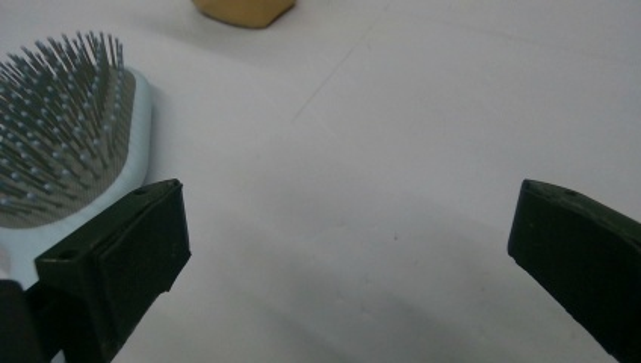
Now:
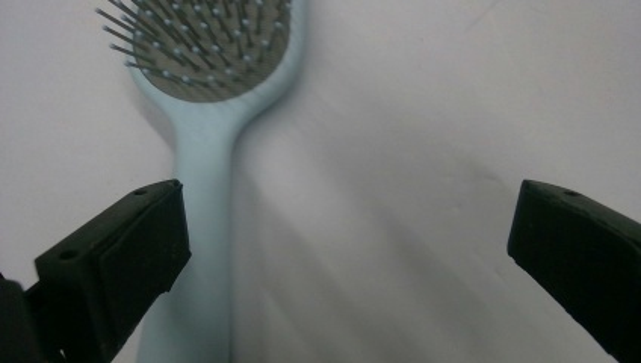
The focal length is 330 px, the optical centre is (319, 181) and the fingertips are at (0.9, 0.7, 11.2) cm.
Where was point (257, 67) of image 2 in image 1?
[94, 183]
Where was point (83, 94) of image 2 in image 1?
out of view
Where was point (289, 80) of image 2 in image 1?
[128, 188]
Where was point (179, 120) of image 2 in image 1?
[13, 247]
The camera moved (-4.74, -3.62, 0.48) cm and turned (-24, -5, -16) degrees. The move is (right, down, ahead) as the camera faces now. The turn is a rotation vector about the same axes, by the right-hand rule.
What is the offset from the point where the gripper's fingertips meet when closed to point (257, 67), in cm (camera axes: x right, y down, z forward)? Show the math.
Match in image 1: (94, 183)
Lens distortion: small
Without the rotation = (94, 183) rotated by (24, 5, 16) degrees = (137, -24)
Disparity in x = 137 - 257 = -120 px
Pixels from centre = 137 - 319 = -182 px
Depth = (focal length * move right - pixels from centre * move ahead) / disparity = (330 * (-4.74) - (-182) * 0.48) / (-120) = (-1564.2 - (-87.36)) / (-120) = -1476.84 / (-120) = 12.3 cm
Right of the camera = (x - centre x) * depth / focal length = (257 - 319) * 12.3 / 330 = -2.3 cm
Down from the camera = (y - centre y) * depth / focal length = (67 - 181) * 12.3 / 330 = -4.2 cm
From the fingertips = (right, down, depth) - fingertips = (-2.3, -4.2, 12.3) - (0.9, 0.7, 11.2) = (-3.2, -4.9, 1.1) cm
If I closed now, would that point be between the fingertips? no
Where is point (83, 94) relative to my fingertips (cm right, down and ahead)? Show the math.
Match in image 1: out of view, so can't triangulate
Estimated depth: about 14.3 cm
Right of the camera = (x - centre x) * depth / focal length = (83 - 319) * 14.3 / 330 = -10.2 cm
Down from the camera = (y - centre y) * depth / focal length = (94 - 181) * 14.3 / 330 = -3.8 cm
From the fingertips = (right, down, depth) - fingertips = (-10.2, -3.8, 14.3) - (0.9, 0.7, 11.2) = (-11.1, -4.5, 3.1) cm
If I closed now, would that point be between the fingertips? no
